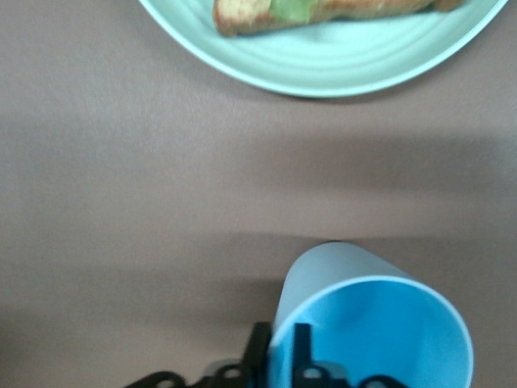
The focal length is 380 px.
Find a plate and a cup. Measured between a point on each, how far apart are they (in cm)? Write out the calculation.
Plate: at (336, 59), depth ≈ 18.6 cm
Cup: at (379, 323), depth ≈ 20.8 cm
Offset in the image plane ≈ 13.9 cm
Depth offset = 20.8 - 18.6 = 2.2 cm
Straight-line distance = sqrt(offset in the image plane^2 + depth offset^2) = sqrt(13.9^2 + 2.2^2) = 14.1 cm
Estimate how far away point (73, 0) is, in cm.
18.8
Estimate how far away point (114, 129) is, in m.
0.20
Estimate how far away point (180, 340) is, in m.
0.23
